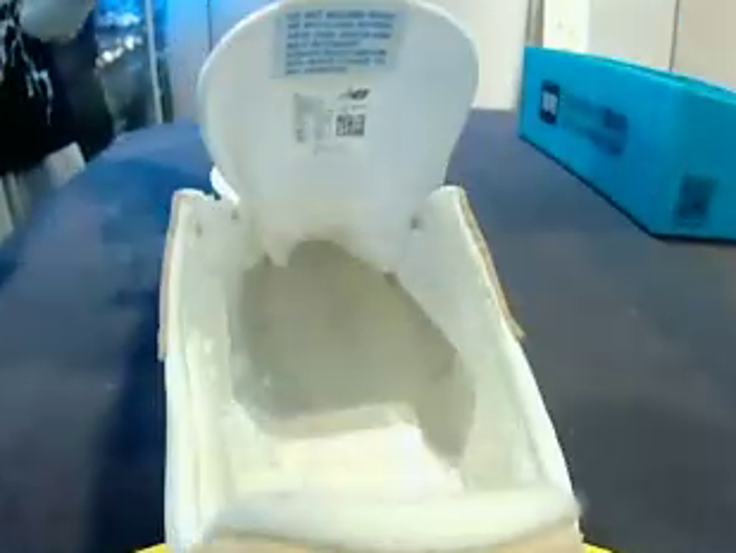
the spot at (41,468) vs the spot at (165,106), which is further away the spot at (165,106)
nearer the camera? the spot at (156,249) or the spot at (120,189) the spot at (156,249)
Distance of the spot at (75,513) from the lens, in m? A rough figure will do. approximately 0.17 m
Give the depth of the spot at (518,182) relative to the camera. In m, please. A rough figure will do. approximately 0.51 m
